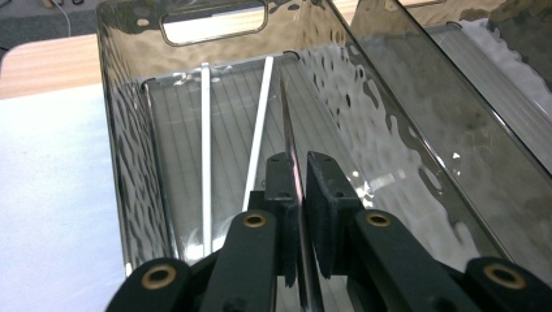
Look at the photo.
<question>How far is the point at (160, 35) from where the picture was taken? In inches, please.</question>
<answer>Somewhere near 8.7 in.</answer>
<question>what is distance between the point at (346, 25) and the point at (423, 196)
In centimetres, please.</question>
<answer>That's roughly 12.0 cm.</answer>
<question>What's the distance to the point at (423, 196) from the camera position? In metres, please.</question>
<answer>Roughly 0.160 m.</answer>
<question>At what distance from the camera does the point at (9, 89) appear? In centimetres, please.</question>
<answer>Approximately 25.8 cm.</answer>
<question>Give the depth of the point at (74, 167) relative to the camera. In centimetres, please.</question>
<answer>Roughly 20.6 cm from the viewpoint.</answer>
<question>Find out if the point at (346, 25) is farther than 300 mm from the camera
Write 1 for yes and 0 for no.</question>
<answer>0</answer>
